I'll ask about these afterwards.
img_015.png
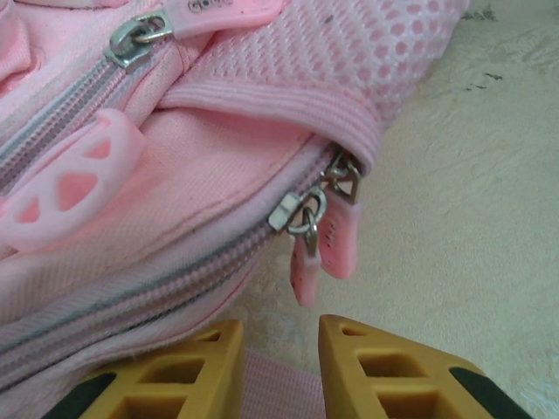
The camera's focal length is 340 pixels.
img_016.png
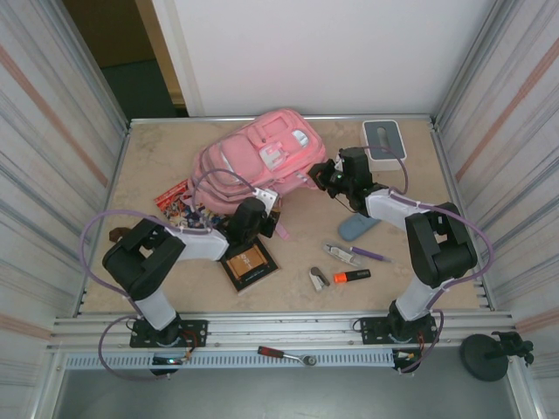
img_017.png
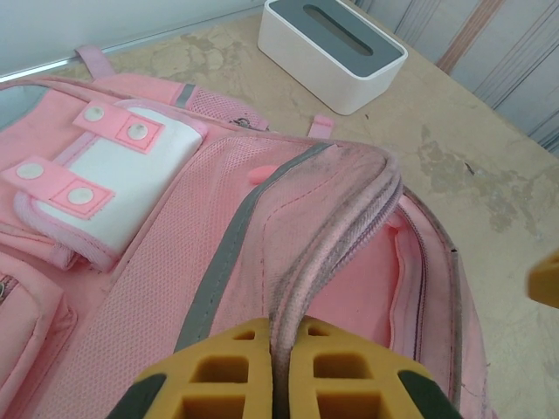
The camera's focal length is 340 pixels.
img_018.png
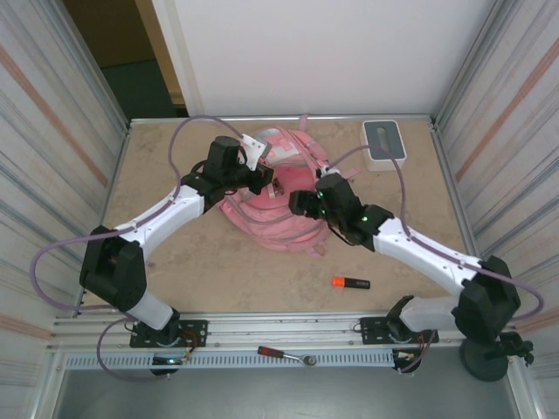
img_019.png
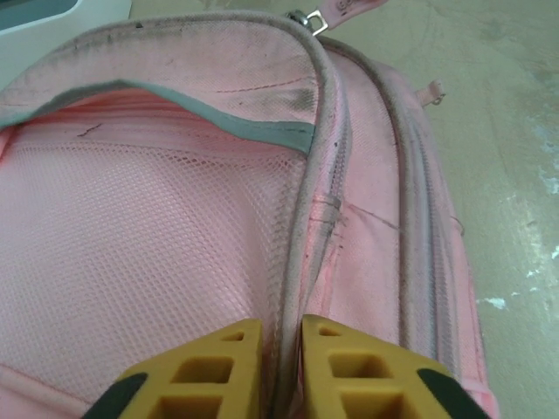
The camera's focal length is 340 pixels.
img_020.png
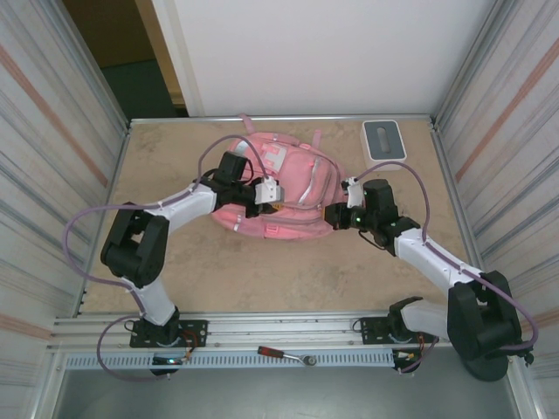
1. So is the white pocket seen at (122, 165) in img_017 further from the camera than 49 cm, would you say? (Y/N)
N.
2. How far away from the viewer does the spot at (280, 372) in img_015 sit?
13.5 cm.
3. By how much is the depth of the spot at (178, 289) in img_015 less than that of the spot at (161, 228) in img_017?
13.9 cm.
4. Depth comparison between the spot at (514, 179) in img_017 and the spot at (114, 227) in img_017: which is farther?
The spot at (514, 179) in img_017.
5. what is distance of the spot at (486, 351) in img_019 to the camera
17.1 cm.
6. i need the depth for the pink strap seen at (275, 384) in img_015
13.2 cm.
